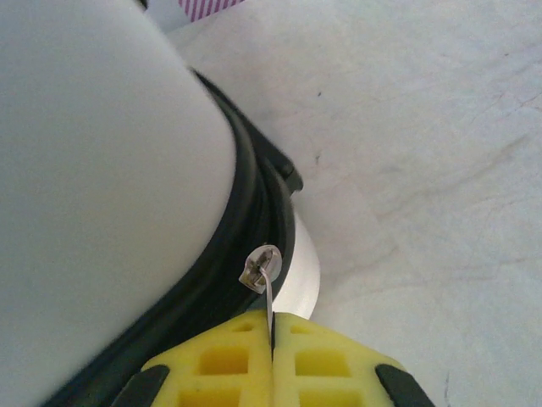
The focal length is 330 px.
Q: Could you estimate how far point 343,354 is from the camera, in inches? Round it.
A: Roughly 3 in
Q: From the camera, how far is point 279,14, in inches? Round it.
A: Roughly 13 in
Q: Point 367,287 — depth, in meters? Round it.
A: Roughly 0.19 m
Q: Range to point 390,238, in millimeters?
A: Roughly 197 mm
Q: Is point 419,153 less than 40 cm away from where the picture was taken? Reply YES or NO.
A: YES
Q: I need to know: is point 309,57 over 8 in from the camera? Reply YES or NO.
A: YES
